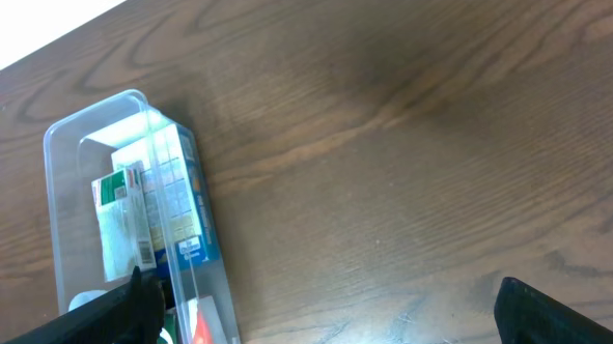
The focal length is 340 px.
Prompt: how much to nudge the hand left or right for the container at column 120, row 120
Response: 23.8 cm left

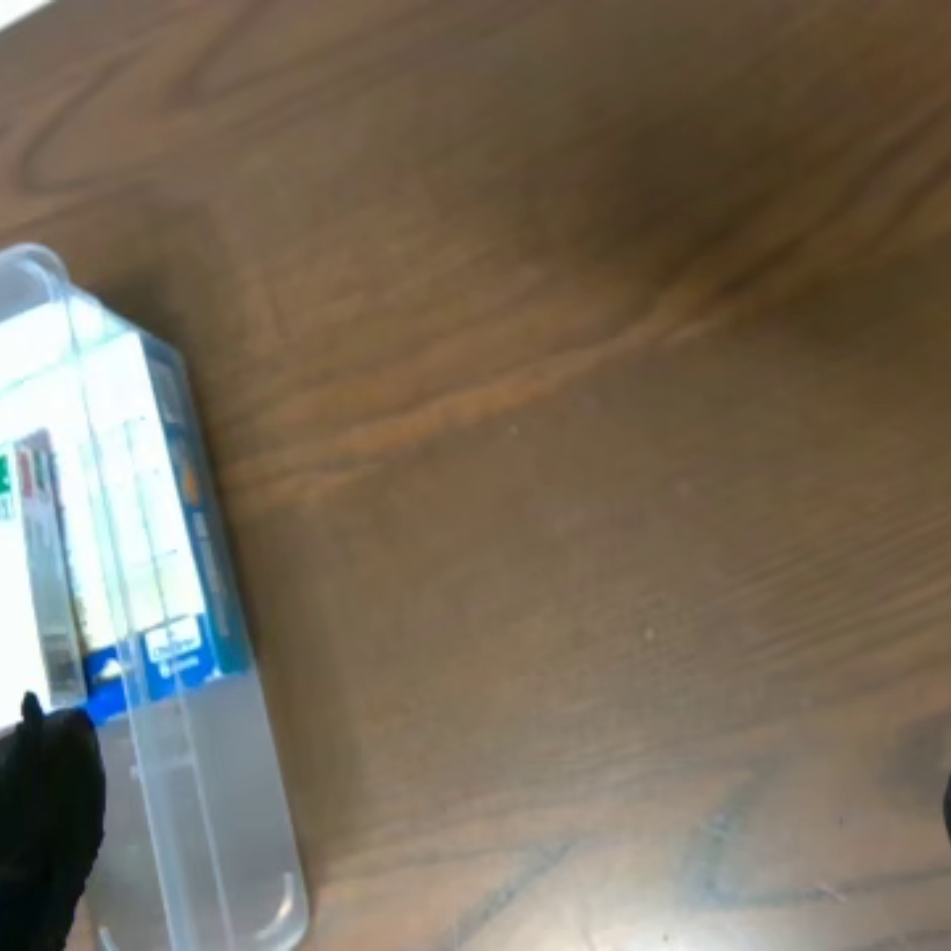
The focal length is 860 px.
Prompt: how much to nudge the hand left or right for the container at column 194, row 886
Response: 13.0 cm left

